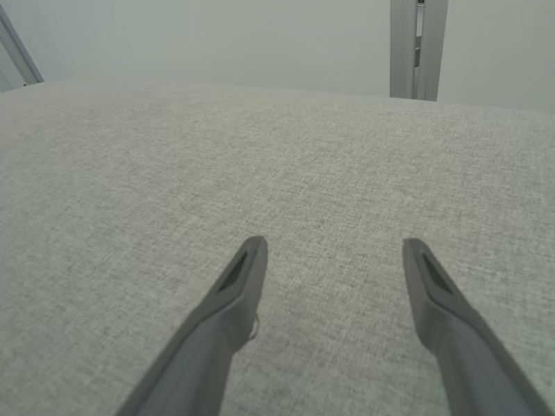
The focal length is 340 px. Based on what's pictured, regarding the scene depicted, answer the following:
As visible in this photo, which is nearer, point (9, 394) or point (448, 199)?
point (9, 394)

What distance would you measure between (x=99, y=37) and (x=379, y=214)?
34.01 inches

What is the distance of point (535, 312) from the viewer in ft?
0.306

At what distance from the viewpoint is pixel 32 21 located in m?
0.876

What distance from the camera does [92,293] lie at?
13.8cm

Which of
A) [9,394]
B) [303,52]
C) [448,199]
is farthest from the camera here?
[303,52]

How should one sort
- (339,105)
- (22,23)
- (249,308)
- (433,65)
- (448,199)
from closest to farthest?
(249,308), (448,199), (339,105), (433,65), (22,23)

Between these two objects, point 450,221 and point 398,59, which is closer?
point 450,221

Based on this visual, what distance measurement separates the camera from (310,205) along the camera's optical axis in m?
0.152

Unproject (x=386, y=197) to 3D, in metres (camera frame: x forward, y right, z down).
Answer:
(0.147, 0.048, -0.005)

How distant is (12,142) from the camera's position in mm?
288

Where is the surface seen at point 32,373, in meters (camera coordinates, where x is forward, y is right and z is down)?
(0.117, -0.079, 0.054)

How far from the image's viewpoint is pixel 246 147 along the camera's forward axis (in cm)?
20.7

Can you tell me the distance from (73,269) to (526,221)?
0.602 feet

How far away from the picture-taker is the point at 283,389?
94 millimetres

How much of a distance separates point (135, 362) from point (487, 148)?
0.183 metres

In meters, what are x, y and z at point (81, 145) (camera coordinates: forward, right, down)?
(0.254, -0.134, -0.043)

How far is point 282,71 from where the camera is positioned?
2.021 ft

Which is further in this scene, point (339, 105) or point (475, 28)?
point (475, 28)

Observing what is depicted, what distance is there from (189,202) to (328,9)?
46.5cm

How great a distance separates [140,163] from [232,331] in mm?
161

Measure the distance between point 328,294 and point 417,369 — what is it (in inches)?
1.42

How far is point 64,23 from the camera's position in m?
0.826
